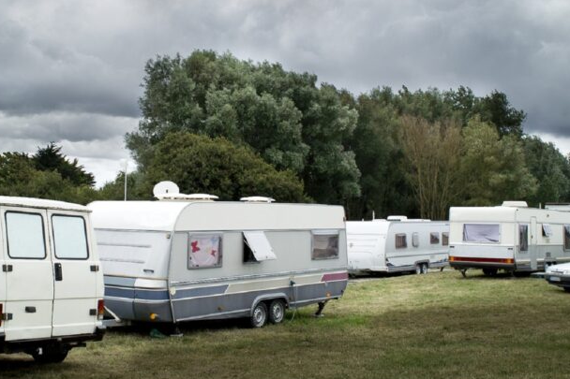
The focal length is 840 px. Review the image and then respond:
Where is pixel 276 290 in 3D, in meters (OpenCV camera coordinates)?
(-0.21, 2.23, 18.84)

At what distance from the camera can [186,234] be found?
1655 centimetres

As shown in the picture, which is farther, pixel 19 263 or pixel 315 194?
pixel 315 194

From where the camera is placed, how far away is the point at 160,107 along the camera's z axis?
175 ft

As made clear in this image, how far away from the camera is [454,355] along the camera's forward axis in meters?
14.1

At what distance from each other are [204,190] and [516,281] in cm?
1684

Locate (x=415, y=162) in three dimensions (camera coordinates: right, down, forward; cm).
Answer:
(1018, -215, 6654)

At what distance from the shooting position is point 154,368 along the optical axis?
42.4 ft

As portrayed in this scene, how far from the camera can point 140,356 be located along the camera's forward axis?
1417 centimetres

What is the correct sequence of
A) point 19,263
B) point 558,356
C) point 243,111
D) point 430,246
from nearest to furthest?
point 19,263, point 558,356, point 430,246, point 243,111

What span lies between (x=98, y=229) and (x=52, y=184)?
3903 cm

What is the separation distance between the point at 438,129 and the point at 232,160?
27.7 metres

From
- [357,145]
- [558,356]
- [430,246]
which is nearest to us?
[558,356]

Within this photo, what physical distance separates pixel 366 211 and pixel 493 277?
35.6 meters

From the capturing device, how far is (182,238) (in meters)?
16.5

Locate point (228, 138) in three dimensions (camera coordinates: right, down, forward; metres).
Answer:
(-3.41, -3.04, 50.51)

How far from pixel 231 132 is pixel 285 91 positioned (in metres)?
6.32

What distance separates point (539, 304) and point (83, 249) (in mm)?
15208

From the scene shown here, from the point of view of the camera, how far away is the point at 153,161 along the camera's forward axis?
4586 centimetres

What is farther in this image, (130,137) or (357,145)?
(357,145)

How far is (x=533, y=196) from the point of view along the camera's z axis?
73.8 m

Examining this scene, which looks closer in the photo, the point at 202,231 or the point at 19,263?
the point at 19,263

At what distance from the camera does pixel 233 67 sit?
54665mm
